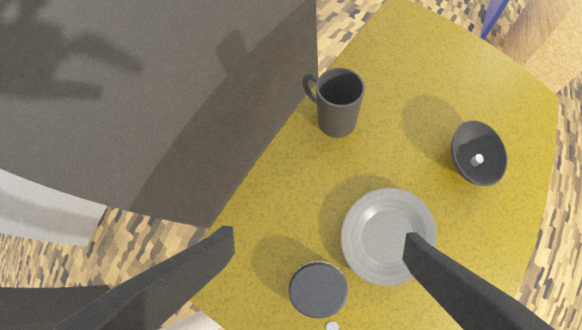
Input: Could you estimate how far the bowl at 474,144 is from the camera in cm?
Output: 38.5 cm or so.
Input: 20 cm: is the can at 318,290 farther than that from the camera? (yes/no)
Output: yes
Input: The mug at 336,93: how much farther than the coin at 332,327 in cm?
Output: Something like 7.5 cm.
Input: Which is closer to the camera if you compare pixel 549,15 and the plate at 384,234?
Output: It's the plate at 384,234.
